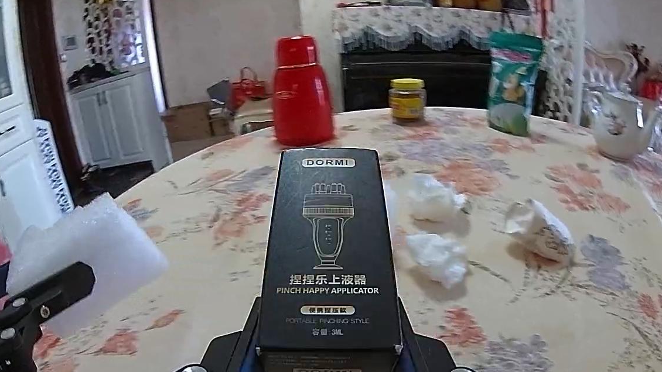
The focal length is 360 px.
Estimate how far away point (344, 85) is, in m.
2.298
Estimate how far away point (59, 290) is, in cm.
13.0
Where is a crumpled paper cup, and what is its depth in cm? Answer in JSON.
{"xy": [542, 232], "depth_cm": 32.6}
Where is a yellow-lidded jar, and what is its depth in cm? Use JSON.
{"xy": [407, 100], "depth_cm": 81.2}
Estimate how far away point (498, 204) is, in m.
0.459
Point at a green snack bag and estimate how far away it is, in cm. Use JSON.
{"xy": [514, 83], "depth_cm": 69.3}
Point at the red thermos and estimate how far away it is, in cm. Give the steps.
Location: (303, 92)
Opposite edges: (272, 93), (329, 89)
Size in pixels = √((329 − 272)² + (93 − 89)²) = 57 px
True size ≈ 11.9 cm
Depth = focal length × true size / size in pixels = 360 × 11.9 / 57 = 75.2 cm
